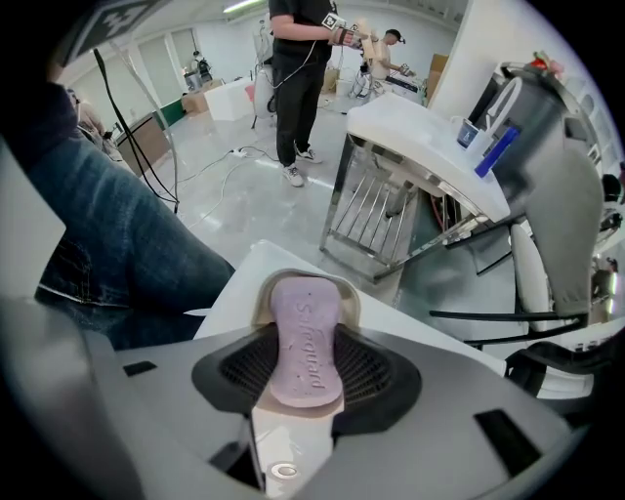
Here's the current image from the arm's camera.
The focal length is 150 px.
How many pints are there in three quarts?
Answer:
There are six pints in three quarts.
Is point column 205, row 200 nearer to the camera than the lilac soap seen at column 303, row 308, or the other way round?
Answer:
lilac soap seen at column 303, row 308
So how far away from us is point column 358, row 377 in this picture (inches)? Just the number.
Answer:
2.8
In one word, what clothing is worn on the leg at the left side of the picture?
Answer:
Jeans
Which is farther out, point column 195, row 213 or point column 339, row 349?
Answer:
point column 195, row 213
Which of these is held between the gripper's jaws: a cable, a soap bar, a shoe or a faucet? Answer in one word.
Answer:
Soap
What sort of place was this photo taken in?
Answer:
It was taken indoors, in a bright workspace with white walls and a shiny pale floor.
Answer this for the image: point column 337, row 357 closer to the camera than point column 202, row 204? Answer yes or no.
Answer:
yes
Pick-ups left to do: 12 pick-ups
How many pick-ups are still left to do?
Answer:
12 pick-ups
